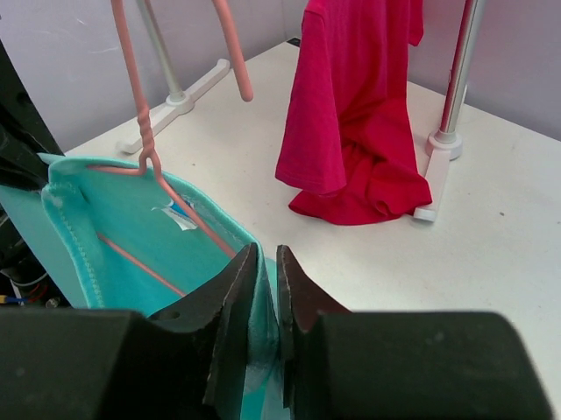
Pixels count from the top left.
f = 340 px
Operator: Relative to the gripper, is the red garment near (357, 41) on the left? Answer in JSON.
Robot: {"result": false}
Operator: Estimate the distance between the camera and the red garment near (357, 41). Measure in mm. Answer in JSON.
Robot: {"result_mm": 434}
